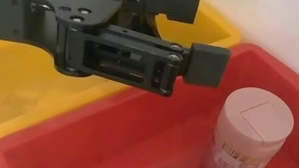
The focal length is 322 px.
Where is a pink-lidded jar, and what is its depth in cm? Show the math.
Location: (251, 126)
Opposite edges: (217, 120), (272, 158)
Apparent size = sqrt((272 - 217)^2 + (158 - 120)^2) = 67 px
Real size ≈ 4.8 cm
Depth = focal length * real size / apparent size = 322 * 4.8 / 67 = 23.1 cm
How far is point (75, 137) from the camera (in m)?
0.228
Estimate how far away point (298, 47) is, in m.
0.278
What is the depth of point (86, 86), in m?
0.327
